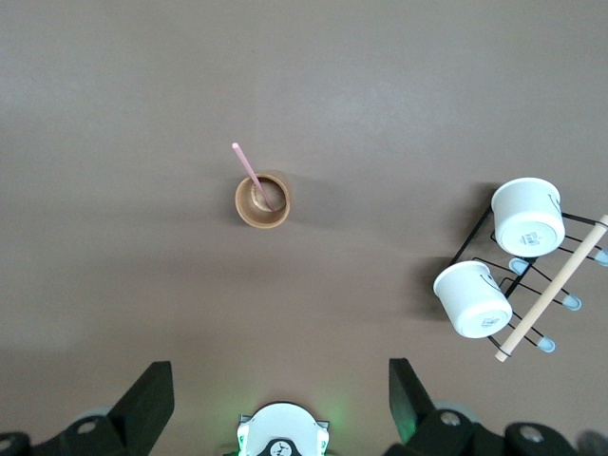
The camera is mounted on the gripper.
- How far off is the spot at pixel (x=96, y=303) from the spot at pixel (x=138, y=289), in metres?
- 0.091 metres
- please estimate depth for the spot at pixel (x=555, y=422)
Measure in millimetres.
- 755 millimetres
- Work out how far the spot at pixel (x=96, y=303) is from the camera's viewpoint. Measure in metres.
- 0.707 metres
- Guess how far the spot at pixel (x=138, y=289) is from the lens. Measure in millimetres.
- 699 millimetres
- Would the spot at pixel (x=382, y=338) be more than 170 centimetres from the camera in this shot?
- no
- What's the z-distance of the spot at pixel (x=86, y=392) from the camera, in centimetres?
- 75.4 centimetres
